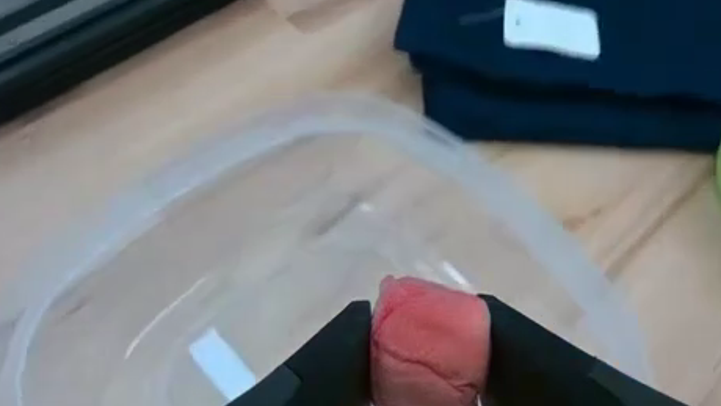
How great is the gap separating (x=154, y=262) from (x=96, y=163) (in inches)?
2.50

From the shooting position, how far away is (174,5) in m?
0.279

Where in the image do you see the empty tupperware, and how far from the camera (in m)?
(72, 314), 0.199 m

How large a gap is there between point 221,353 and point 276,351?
0.067 ft

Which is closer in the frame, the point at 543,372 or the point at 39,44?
the point at 543,372

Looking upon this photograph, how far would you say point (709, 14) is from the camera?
0.896 feet

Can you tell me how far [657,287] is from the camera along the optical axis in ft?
0.665

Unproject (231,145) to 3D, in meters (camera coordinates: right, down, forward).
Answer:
(-0.061, -0.027, 0.243)

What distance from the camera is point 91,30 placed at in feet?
0.861

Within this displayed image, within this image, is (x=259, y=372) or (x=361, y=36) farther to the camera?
(x=361, y=36)

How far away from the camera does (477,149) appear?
0.241 m

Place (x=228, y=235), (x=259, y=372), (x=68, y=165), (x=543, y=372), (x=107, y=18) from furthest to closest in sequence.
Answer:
(x=107, y=18) > (x=68, y=165) > (x=228, y=235) > (x=259, y=372) > (x=543, y=372)

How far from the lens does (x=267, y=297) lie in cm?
19.9

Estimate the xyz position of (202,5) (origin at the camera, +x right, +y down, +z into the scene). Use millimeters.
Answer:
(-87, -108, 288)

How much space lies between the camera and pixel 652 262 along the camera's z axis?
0.685ft

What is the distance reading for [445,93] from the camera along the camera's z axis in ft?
0.810

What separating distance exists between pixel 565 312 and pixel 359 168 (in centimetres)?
10.7

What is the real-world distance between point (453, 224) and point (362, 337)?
0.460 feet
